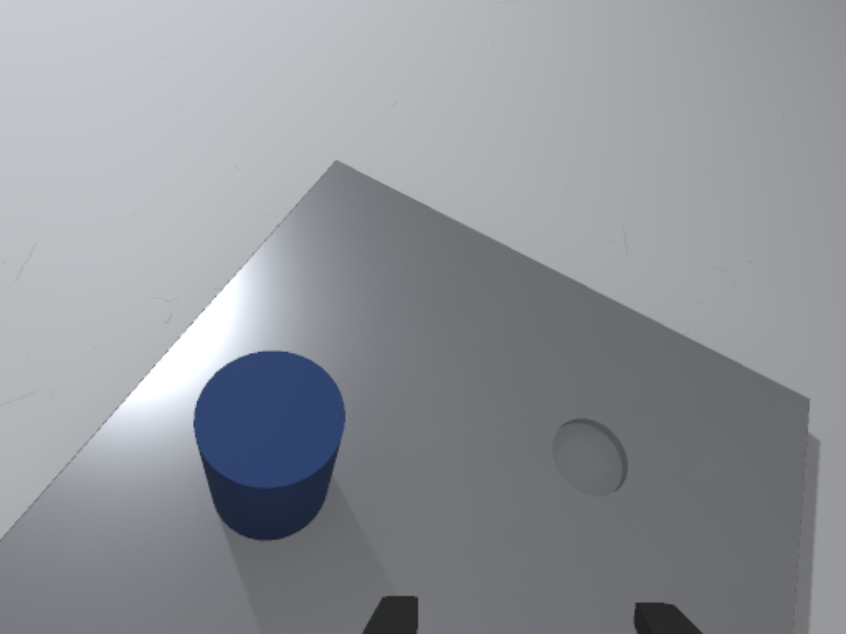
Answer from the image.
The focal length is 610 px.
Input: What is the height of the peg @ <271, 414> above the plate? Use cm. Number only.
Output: 4.7
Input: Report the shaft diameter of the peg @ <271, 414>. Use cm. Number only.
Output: 3.2
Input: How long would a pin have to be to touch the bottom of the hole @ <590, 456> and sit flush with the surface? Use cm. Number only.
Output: 0.4
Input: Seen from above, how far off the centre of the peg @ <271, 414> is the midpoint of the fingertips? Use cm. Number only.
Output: 5.9
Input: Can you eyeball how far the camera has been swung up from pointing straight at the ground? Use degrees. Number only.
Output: 35
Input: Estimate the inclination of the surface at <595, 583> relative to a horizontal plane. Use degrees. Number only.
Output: 0
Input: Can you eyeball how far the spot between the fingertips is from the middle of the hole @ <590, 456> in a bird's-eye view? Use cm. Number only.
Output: 7.7
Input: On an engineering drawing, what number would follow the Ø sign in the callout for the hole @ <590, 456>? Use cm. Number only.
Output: 2.6
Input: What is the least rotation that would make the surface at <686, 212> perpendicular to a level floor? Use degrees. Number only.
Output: 90
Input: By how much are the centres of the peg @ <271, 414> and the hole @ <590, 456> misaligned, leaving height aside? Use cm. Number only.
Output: 9.9
